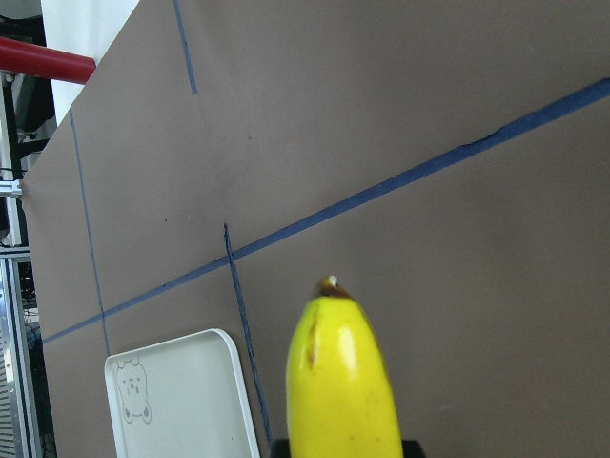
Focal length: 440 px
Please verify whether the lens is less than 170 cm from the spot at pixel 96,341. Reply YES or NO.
YES.
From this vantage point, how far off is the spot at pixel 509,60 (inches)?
About 11 in from the camera.
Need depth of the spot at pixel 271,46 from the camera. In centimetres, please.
43 cm, roughly.
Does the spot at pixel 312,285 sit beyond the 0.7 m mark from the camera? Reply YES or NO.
NO.
